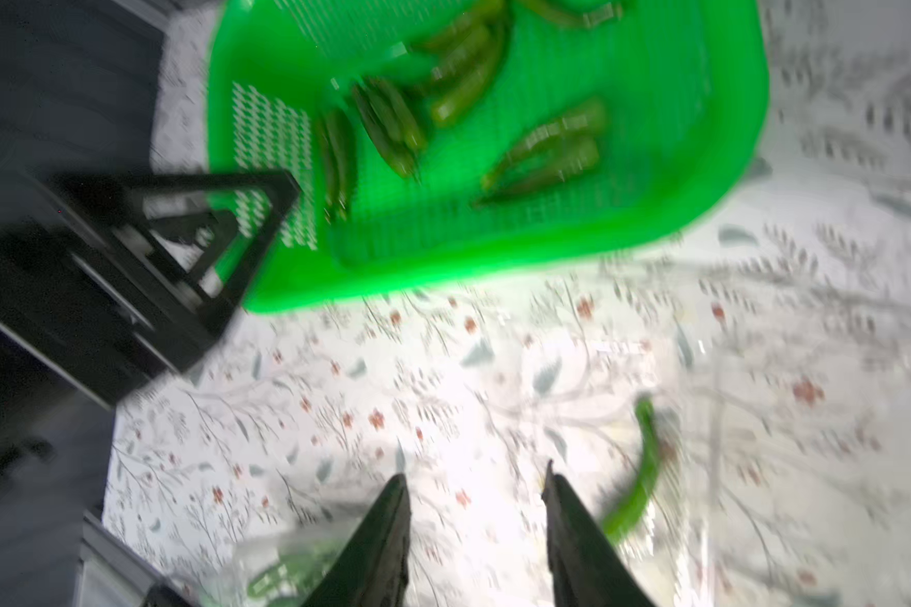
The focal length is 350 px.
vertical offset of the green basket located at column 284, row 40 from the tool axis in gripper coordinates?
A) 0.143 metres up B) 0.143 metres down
A

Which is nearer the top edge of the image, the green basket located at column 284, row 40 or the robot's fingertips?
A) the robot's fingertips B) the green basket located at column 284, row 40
B

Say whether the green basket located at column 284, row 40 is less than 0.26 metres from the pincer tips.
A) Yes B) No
B

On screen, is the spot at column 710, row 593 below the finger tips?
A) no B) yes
B

